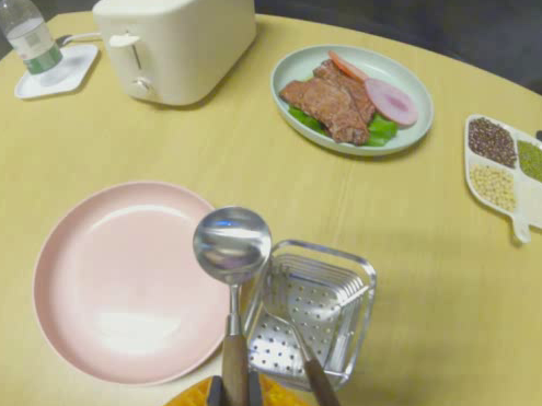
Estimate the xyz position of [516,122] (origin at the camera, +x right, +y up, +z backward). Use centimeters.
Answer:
(37.4, 15.2, -43.8)

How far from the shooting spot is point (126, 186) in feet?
1.115

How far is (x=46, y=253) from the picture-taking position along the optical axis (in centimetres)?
30.0

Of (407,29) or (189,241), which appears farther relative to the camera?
(407,29)

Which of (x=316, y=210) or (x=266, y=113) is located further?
(x=266, y=113)

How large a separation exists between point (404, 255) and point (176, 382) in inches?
10.13

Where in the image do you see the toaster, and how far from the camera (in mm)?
(177, 34), 326 mm

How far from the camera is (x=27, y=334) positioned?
288 millimetres

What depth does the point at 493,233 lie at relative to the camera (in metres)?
0.346

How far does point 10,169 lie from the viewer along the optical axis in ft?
1.288

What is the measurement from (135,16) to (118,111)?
0.561ft

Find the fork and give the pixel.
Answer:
(323, 384)

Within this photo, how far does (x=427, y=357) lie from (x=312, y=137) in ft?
0.915

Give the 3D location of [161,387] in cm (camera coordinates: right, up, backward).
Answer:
(-9.7, -18.9, -27.0)

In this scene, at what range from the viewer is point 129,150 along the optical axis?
0.401 metres

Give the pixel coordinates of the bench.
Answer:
(463, 357)

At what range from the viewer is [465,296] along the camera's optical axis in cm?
31.3

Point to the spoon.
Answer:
(232, 269)

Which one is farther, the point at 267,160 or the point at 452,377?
the point at 267,160

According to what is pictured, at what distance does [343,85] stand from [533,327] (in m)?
0.391

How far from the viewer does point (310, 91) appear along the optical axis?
401 millimetres
